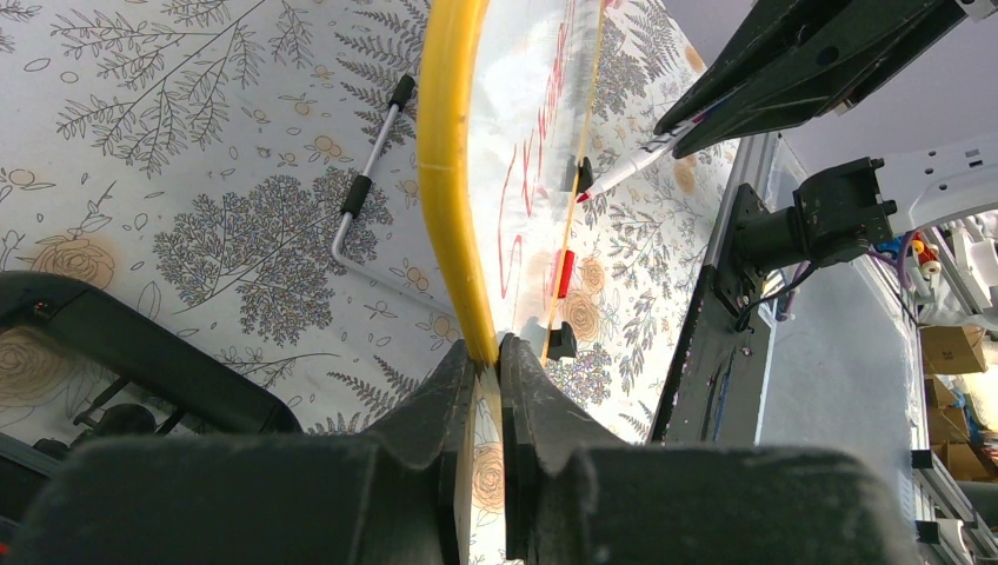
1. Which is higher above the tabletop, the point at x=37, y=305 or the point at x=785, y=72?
The point at x=785, y=72
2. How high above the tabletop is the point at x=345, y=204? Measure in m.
0.000 m
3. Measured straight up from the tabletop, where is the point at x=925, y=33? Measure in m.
0.247 m
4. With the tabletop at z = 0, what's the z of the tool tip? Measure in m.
0.151 m
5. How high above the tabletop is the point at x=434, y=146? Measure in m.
0.214 m
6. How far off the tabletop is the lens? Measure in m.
0.270 m
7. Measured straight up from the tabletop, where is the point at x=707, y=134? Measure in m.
0.160 m
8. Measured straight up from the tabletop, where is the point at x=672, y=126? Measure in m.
0.147 m
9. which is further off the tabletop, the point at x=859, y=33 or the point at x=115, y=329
The point at x=859, y=33
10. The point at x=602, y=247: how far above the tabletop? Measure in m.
0.000 m
